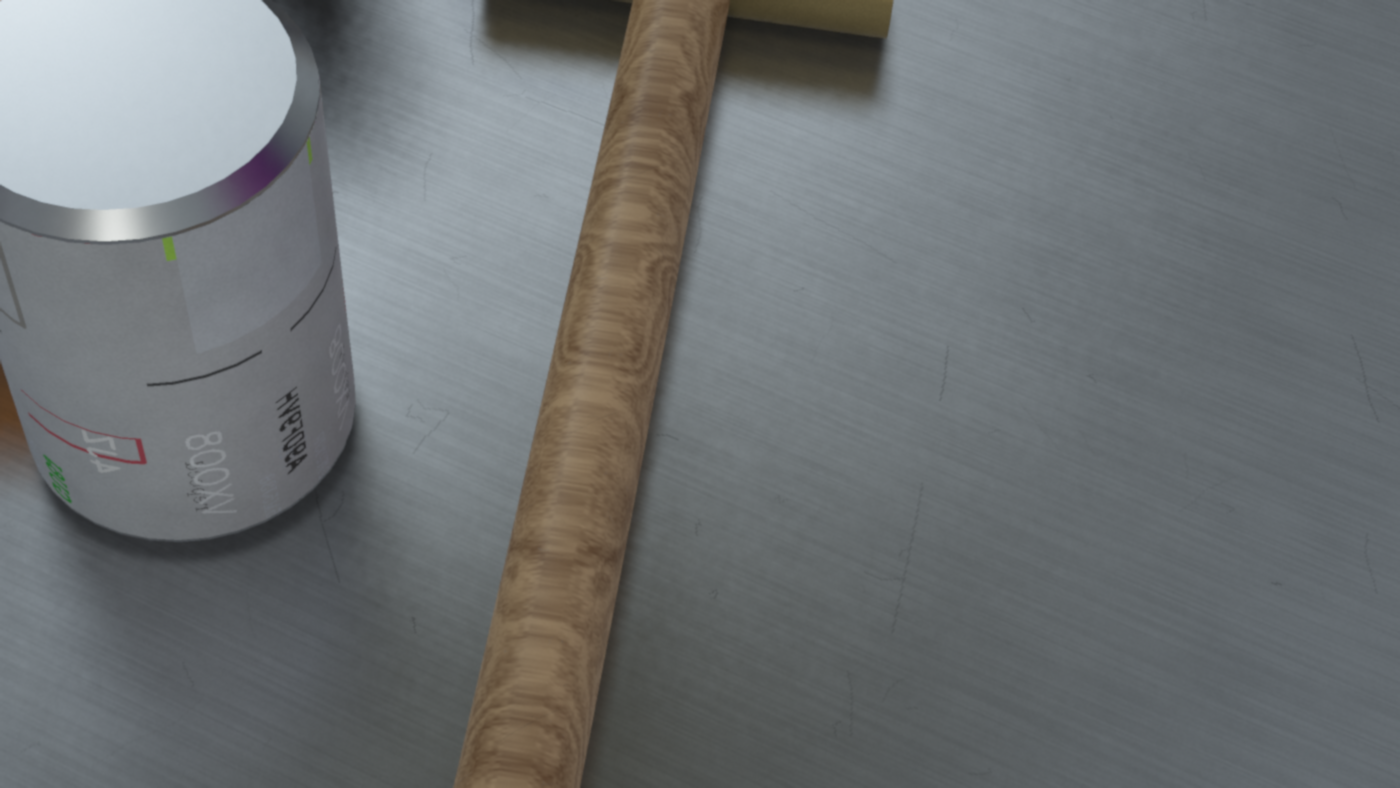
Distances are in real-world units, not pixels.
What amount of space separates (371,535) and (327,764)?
0.057m

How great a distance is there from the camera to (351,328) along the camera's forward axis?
0.530 m

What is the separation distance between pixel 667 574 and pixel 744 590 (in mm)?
18

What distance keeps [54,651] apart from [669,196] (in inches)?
6.88

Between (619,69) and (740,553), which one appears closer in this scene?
(740,553)

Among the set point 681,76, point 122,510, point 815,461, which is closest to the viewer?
point 122,510

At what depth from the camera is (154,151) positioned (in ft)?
1.357

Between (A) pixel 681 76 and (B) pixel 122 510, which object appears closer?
(B) pixel 122 510

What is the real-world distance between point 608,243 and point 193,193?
5.15 inches

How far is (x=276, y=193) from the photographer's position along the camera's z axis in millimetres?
420

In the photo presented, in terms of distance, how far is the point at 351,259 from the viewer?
543mm

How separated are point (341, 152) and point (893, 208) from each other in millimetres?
141

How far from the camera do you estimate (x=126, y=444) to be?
18.02 inches

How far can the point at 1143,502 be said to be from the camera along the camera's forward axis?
1.683ft

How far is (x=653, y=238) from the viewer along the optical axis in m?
0.521

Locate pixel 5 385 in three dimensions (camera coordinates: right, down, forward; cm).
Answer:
(-16.1, -0.2, 51.5)

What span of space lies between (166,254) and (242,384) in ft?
0.153

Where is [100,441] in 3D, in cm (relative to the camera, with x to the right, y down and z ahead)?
(-12.4, 1.0, 45.9)

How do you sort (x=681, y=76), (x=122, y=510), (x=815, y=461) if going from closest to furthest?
(x=122, y=510) < (x=815, y=461) < (x=681, y=76)

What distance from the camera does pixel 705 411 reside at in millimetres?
521

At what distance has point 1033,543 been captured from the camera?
505 mm

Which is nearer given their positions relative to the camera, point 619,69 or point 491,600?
point 491,600

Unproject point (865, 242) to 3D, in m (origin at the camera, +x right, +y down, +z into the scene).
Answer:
(0.041, -0.038, 0.555)
